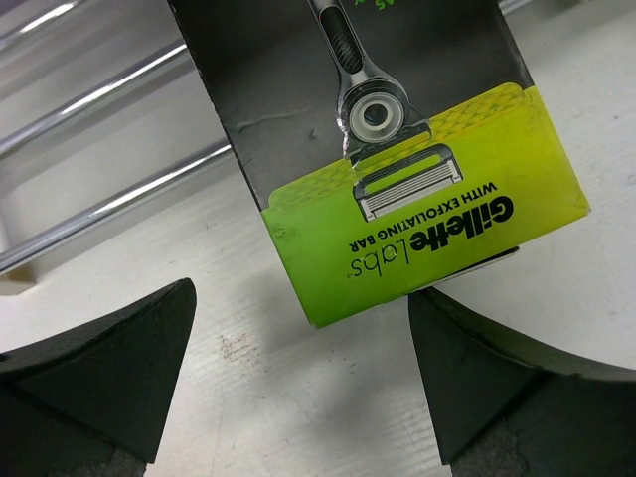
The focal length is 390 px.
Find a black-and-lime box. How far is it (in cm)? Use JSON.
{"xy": [390, 129], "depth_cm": 12.4}
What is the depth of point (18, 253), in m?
0.197
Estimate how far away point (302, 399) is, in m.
0.188
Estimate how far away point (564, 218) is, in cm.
12.1
